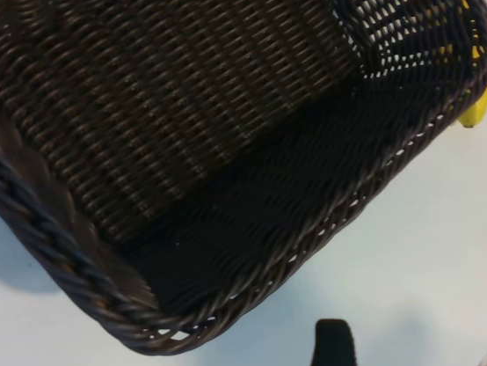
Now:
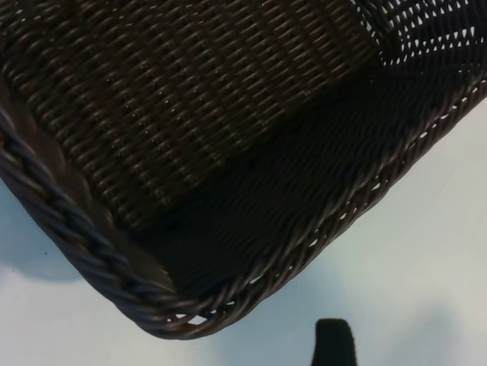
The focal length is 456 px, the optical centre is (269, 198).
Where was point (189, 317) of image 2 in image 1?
[171, 332]
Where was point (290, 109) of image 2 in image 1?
[273, 121]
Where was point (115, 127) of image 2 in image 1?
[100, 140]
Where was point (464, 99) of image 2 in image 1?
[440, 117]
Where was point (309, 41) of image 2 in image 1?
[292, 55]
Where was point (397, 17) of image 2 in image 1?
[378, 31]
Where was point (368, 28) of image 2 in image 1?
[350, 41]
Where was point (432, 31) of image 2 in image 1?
[412, 47]
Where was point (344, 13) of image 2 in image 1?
[326, 27]
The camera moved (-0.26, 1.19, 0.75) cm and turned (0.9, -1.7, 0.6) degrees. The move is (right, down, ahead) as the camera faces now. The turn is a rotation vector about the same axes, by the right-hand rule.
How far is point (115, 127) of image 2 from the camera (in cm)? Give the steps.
In image 1: (100, 140)
Lens distortion: small
Without the rotation = (100, 140) rotated by (-0.9, 1.7, -0.6) degrees = (115, 150)
Parallax in y = 150 - 127 = 23 px
Pixels from centre = 150 - 198 = -48 px
Depth = (focal length * move down - pixels from centre * move ahead) / parallax = (456 * 1.19 - (-48) * 0.75) / 23 = (542.64 - (-36)) / 23 = 578.64 / 23 = 25.2 cm
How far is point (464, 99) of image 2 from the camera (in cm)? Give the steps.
In image 1: (440, 117)
Lens distortion: small
Without the rotation = (440, 117) rotated by (-0.9, 1.7, -0.6) degrees = (454, 122)
Parallax in y = 122 - 99 = 23 px
Pixels from centre = 122 - 198 = -76 px
Depth = (focal length * move down - pixels from centre * move ahead) / parallax = (456 * 1.19 - (-76) * 0.75) / 23 = (542.64 - (-57)) / 23 = 599.64 / 23 = 26.1 cm
